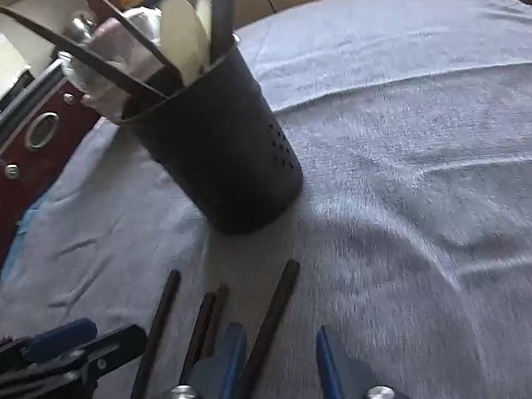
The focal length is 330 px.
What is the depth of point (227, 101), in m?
0.143
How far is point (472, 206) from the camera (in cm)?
15.0
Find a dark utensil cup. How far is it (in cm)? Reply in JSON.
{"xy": [217, 137], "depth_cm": 15.1}
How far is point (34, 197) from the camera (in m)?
0.495
